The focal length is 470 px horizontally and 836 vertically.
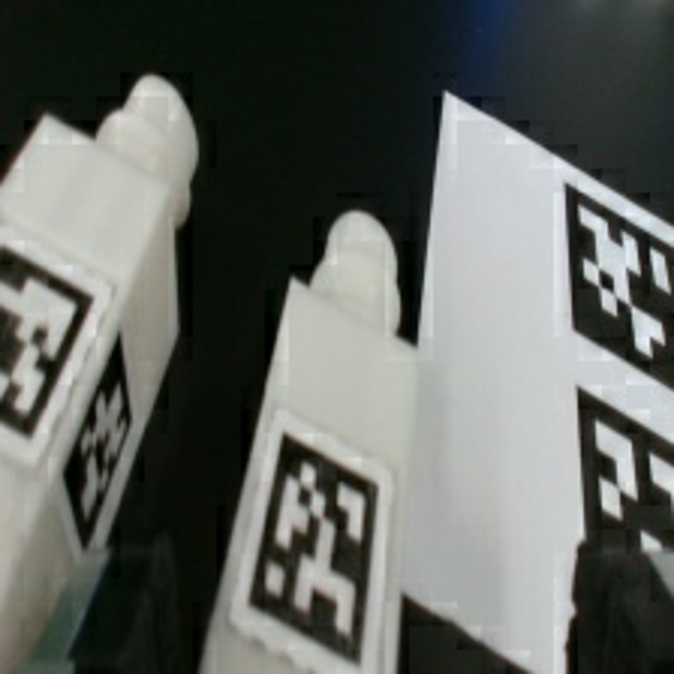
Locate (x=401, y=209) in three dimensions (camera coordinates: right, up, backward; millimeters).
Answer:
(21, 25, -170)

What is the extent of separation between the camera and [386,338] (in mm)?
105

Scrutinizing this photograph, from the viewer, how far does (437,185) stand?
179mm

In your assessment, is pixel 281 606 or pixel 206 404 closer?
pixel 281 606

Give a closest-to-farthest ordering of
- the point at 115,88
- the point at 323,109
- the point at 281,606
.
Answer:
1. the point at 281,606
2. the point at 115,88
3. the point at 323,109

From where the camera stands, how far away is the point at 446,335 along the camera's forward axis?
15.2cm

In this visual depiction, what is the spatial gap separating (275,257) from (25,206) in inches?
2.65

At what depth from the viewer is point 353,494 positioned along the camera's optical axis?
90mm

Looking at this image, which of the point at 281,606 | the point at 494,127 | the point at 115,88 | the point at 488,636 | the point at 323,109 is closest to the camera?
the point at 281,606

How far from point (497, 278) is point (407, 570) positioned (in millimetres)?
75

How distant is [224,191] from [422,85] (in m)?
0.093

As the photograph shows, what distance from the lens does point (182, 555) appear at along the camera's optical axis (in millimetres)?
109

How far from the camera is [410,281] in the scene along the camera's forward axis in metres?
0.158

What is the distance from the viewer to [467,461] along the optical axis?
0.136m

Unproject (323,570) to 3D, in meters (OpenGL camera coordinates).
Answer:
(-0.003, -0.023, -0.083)

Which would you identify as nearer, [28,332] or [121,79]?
[28,332]

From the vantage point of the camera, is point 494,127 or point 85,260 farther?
point 494,127

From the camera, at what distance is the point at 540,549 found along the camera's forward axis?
0.427 feet

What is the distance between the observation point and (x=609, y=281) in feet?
0.591

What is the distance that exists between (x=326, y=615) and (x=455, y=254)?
106mm

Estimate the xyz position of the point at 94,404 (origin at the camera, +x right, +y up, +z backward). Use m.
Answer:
(-0.047, -0.008, -0.091)

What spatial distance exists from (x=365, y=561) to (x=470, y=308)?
88 mm

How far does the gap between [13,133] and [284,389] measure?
0.109m
